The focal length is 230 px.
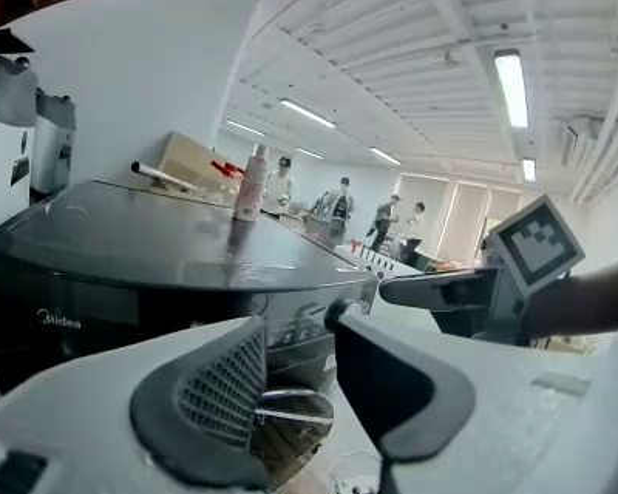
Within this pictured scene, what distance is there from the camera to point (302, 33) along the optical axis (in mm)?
1893

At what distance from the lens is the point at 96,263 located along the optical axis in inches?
7.60

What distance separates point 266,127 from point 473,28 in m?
4.336

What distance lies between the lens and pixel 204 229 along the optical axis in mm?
440

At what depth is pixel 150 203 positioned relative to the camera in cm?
49.3

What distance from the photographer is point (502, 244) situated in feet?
0.542

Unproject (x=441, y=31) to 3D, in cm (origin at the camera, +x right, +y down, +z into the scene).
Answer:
(119.6, -182.9, 135.4)

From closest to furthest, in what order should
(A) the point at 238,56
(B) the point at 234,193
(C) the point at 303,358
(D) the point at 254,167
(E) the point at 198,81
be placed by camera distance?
1. (C) the point at 303,358
2. (D) the point at 254,167
3. (B) the point at 234,193
4. (E) the point at 198,81
5. (A) the point at 238,56

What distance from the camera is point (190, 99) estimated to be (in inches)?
49.45

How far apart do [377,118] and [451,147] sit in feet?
5.443

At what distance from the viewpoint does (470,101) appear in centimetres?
222.4

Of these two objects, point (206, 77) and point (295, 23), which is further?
point (295, 23)

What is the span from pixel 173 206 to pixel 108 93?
1192 mm

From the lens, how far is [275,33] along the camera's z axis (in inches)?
74.85

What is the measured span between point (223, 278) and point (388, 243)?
4.870 metres

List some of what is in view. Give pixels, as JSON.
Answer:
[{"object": "dial", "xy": [339, 312]}]

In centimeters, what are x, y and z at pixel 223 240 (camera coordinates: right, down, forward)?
(-15.7, -1.0, 41.4)

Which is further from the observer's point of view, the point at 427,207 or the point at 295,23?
the point at 427,207
